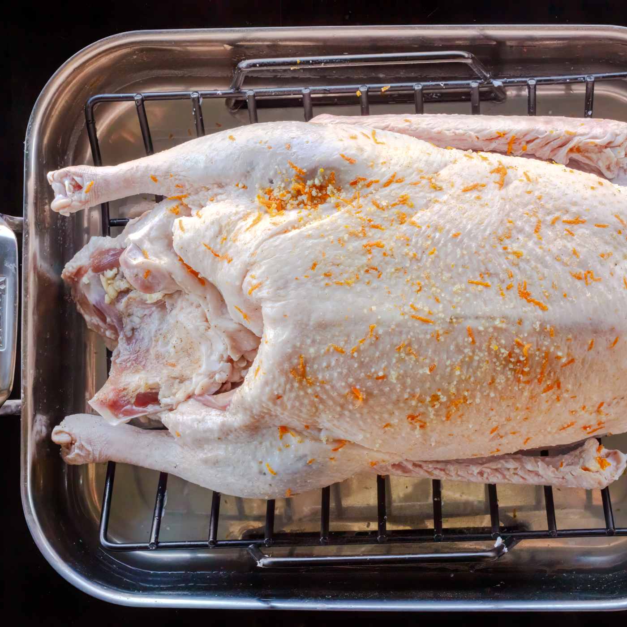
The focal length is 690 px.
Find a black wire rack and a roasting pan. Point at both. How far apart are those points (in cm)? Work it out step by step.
Black wire rack: at (362, 98), depth: about 44.5 cm
Roasting pan: at (324, 573), depth: about 45.4 cm
Difference across the image: about 31.0 cm
Depth difference = 45.4 - 44.5 = 0.9 cm
Straight-line distance = sqrt(difference across the image^2 + depth difference^2) = sqrt(31.0^2 + 0.9^2) = 31.0 cm
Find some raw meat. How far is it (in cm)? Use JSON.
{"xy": [379, 309], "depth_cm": 34.1}
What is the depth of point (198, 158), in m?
0.381
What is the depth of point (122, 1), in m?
0.495
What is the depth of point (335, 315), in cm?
34.2
